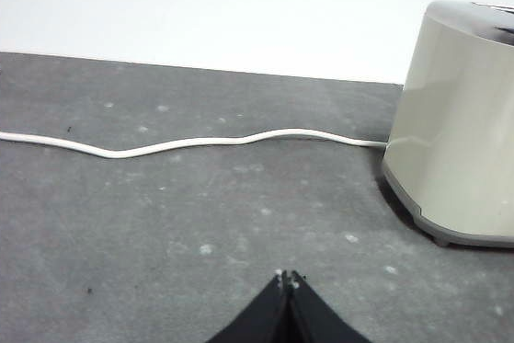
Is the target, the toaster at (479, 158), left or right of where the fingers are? Right
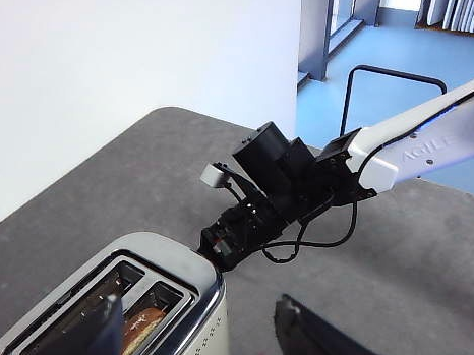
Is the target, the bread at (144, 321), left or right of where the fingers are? Left
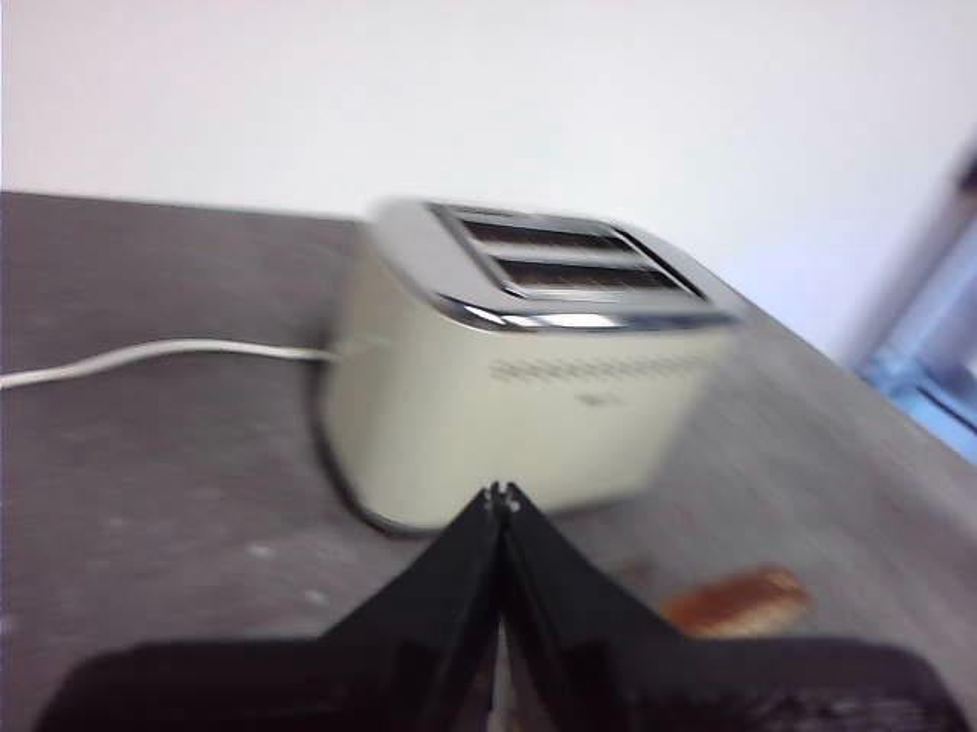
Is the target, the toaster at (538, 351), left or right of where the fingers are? Right
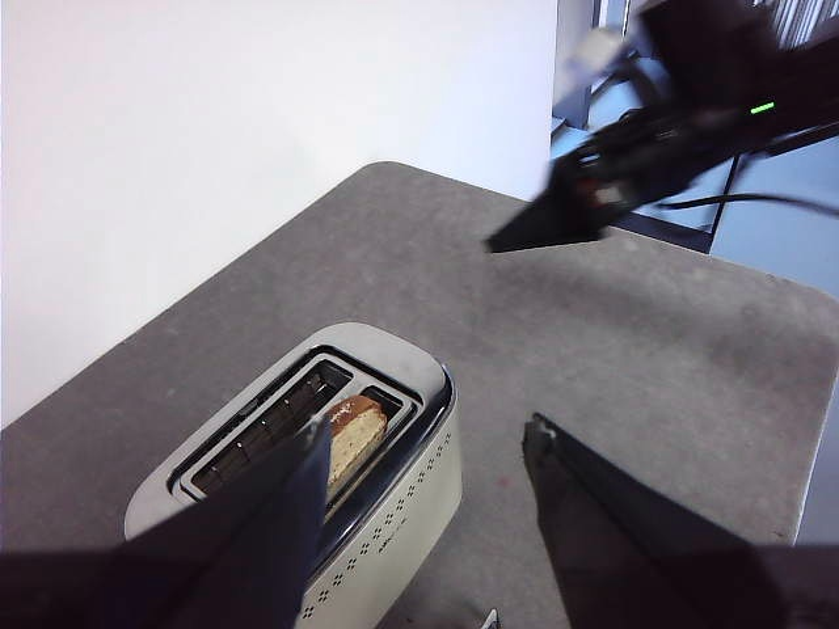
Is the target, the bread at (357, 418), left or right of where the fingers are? Left
